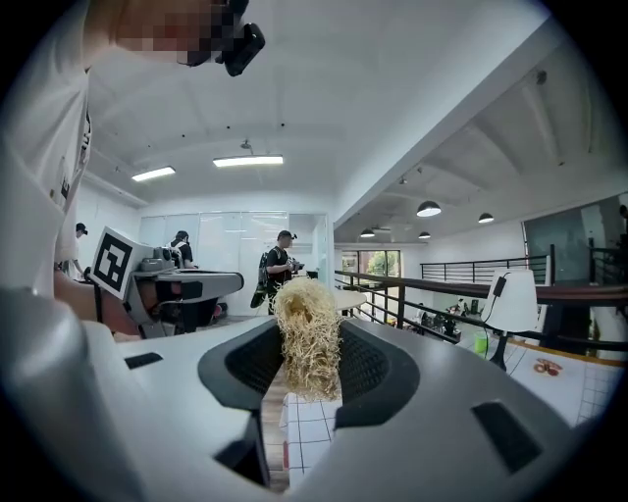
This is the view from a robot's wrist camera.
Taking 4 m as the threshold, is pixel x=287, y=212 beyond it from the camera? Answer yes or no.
No
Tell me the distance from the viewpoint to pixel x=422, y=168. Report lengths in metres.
2.87 m
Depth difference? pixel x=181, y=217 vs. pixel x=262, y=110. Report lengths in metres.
1.07 m
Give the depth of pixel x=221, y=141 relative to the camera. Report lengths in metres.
2.42 m
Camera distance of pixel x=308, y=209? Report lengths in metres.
3.42 m
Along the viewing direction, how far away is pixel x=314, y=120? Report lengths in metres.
2.19 m
